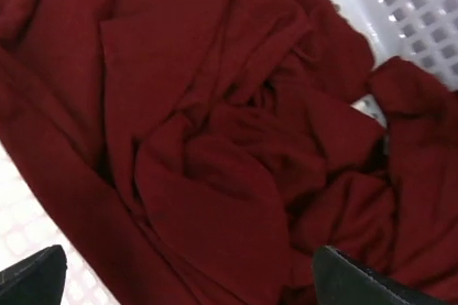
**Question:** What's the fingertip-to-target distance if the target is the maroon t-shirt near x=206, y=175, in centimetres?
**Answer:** About 6.7cm.

